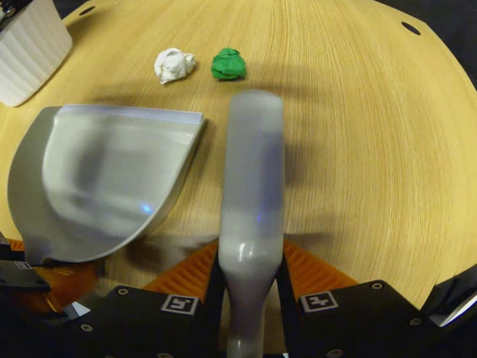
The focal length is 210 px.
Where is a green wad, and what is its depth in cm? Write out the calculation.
Location: (228, 64)
Edge pixels: (211, 64), (246, 64)
Apparent size = 246 - 211 = 35 px
Actual size ~ 3.2 cm
Depth = focal length * actual size / apparent size = 210 * 3.2 / 35 = 19.2 cm
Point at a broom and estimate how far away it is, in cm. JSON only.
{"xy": [251, 171], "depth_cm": 11.1}
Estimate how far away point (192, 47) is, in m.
0.223
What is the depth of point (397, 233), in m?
0.135
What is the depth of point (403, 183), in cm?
15.2
